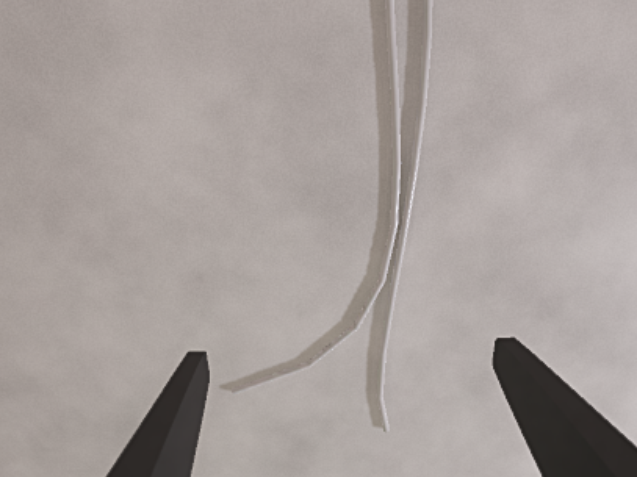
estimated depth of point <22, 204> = 0.202 m
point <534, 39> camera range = 0.186 m
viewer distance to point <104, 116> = 0.190 m
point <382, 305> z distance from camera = 0.228 m
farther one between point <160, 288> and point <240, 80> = point <160, 288>
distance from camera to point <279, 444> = 0.258 m
